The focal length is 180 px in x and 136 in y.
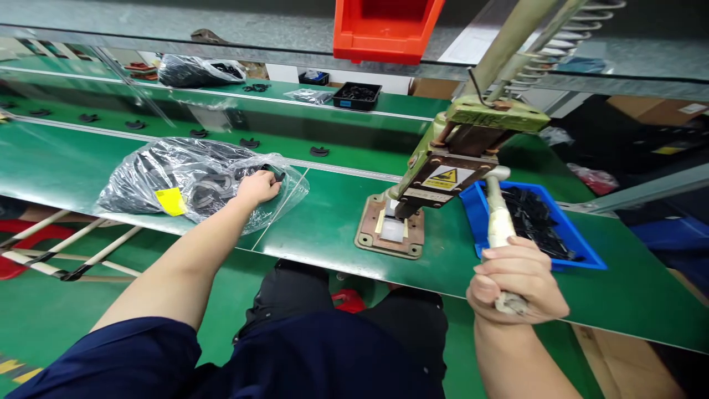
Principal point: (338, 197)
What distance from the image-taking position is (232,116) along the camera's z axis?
2.08 m

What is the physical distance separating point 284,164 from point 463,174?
449 mm

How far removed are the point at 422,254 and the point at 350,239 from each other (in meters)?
0.19

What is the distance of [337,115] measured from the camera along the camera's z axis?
3.721ft

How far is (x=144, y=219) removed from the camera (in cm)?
51.7

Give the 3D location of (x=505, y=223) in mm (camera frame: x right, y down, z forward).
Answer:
(230, 47, 243)

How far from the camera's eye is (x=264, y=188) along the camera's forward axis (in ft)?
1.50

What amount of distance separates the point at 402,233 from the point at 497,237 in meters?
0.21

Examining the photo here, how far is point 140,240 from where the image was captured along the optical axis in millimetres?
1160

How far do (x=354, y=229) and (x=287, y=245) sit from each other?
0.607ft

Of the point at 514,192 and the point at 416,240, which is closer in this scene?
the point at 416,240

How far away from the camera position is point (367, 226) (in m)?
0.46

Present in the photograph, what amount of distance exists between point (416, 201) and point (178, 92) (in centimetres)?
173.3

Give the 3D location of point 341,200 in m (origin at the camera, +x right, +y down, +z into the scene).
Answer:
(0.011, 0.010, 0.563)

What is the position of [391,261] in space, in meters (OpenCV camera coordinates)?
(0.131, 0.209, 0.438)

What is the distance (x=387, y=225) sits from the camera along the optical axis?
44.0 cm

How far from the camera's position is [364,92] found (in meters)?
1.15

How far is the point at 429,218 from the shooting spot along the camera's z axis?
558mm

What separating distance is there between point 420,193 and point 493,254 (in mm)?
142
